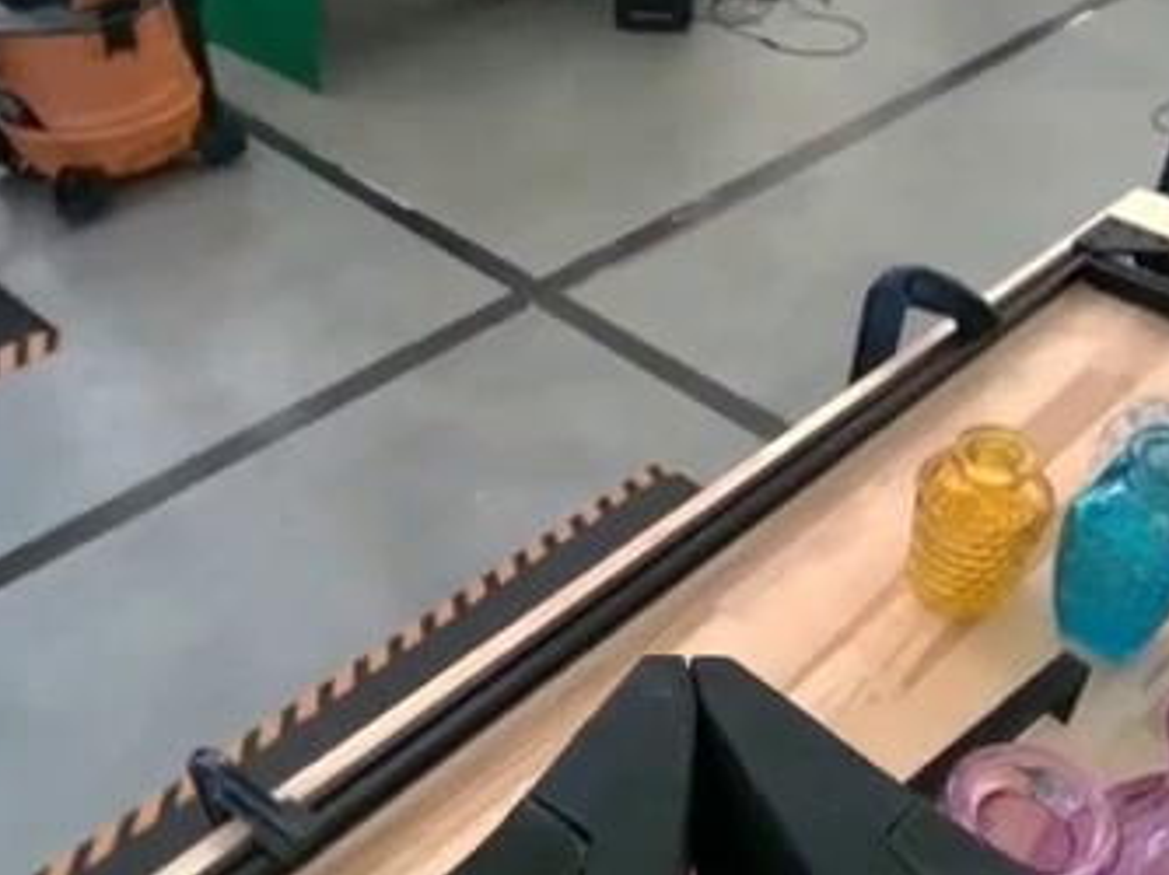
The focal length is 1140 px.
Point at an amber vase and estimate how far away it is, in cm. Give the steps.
Location: (981, 484)
Endpoints: (969, 618), (993, 427)
Span in the image = √((993 - 969)² + (618 - 427)²) = 193 px
Physical span ≈ 10.9 cm
Distance = focal length × physical span / span in the image = 1140 × 10.9 / 193 = 64.4 cm
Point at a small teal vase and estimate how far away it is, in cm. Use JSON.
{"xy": [1153, 516], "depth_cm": 55.6}
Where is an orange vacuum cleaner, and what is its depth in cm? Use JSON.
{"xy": [103, 110], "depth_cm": 271.5}
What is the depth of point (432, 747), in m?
0.571
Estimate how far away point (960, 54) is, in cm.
354.5
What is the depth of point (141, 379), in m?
2.283
